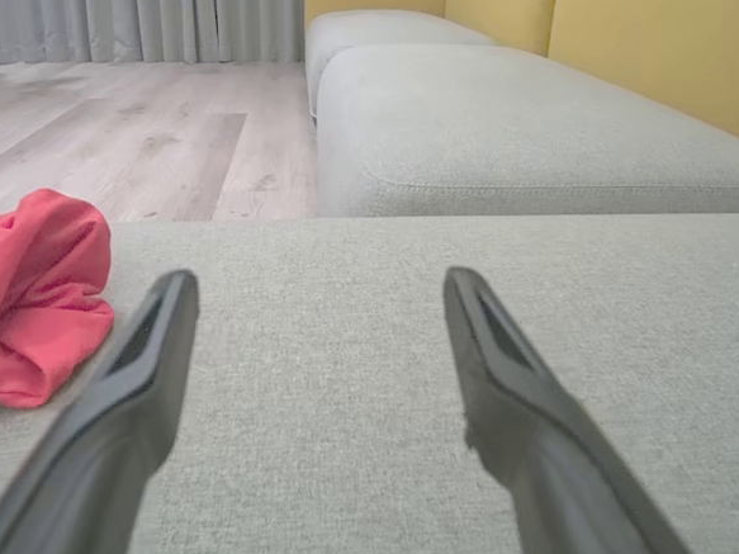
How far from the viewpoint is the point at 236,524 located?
220 mm

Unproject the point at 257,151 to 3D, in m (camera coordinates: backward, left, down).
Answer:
(-1.886, 0.347, -0.389)

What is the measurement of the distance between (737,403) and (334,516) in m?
0.19

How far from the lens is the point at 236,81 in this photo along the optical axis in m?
2.93

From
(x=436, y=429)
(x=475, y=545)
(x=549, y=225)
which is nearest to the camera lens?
(x=475, y=545)

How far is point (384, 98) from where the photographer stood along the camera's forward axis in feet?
3.22

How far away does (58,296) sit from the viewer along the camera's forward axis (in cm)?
30.1

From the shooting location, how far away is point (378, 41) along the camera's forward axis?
1.68 m

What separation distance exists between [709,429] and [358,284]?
0.19 m

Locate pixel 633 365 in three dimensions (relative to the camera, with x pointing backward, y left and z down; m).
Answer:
(-0.308, -0.125, 0.042)

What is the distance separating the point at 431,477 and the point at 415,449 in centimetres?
1.4

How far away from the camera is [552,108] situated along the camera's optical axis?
0.92 meters

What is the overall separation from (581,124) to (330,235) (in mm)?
527

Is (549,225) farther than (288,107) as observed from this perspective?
No

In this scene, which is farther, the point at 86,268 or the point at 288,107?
the point at 288,107

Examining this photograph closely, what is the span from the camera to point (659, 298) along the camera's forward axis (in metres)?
0.37

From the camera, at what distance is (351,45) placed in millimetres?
1684

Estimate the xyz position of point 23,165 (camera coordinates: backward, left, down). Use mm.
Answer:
(-1688, 996, -320)

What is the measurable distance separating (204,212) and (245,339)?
1169 mm

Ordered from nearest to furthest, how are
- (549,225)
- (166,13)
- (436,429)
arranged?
(436,429)
(549,225)
(166,13)

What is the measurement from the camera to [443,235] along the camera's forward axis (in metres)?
0.45

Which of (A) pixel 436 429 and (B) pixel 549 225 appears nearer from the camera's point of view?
(A) pixel 436 429

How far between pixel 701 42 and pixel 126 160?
146.3 centimetres
